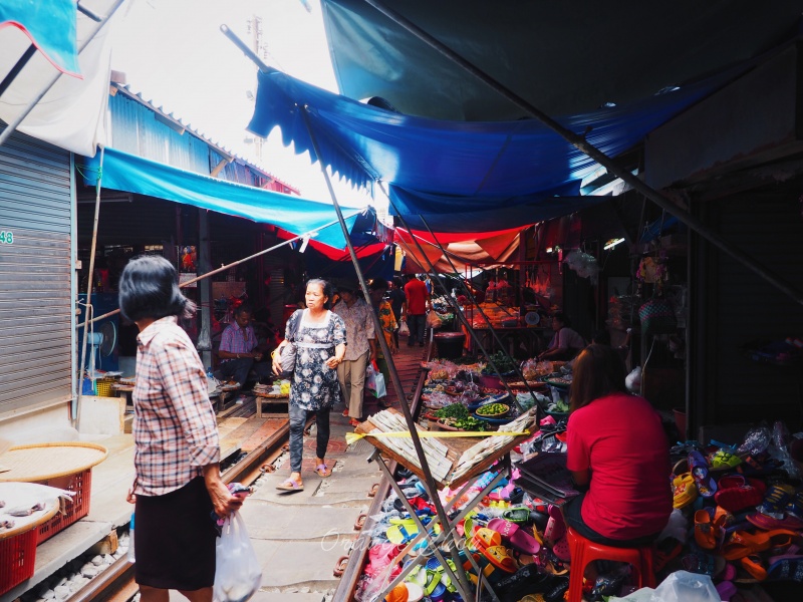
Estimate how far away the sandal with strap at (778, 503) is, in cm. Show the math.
Edge pixels: (786, 483), (769, 516)
True span ≈ 26.0 cm
Span in pixels = √((786 − 769)² + (516 − 483)²) = 37 px
Focal length ≈ 510 px
Depth = focal length × true span / span in pixels = 510 × 26.0 / 37 = 358.4 cm
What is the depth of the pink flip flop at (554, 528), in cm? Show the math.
Edge pixels: (557, 506), (550, 546)
True span ≈ 28.9 cm
Span in pixels = √((557 − 550)² + (546 − 506)²) = 41 px
Depth = focal length × true span / span in pixels = 510 × 28.9 / 41 = 359.5 cm
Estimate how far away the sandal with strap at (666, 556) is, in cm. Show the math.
Edge pixels: (654, 568), (683, 544)
True span ≈ 24.1 cm
Span in pixels = √((683 − 654)² + (568 − 544)²) = 38 px
Depth = focal length × true span / span in pixels = 510 × 24.1 / 38 = 323.4 cm
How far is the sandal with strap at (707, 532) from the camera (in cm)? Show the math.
Edge pixels: (705, 509), (706, 549)
True span ≈ 26.8 cm
Span in pixels = √((706 − 705)² + (549 − 509)²) = 40 px
Depth = focal length × true span / span in pixels = 510 × 26.8 / 40 = 341.7 cm
